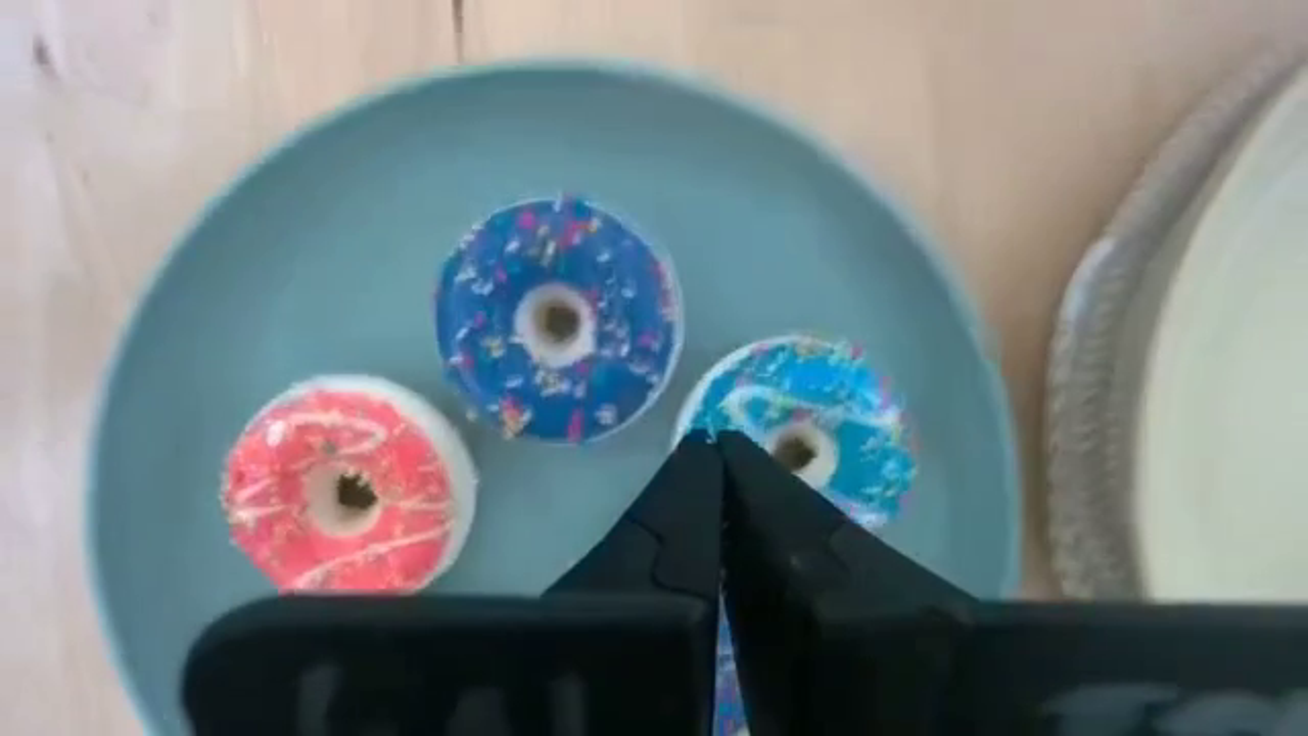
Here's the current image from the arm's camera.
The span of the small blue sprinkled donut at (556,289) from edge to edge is 4.5 cm.
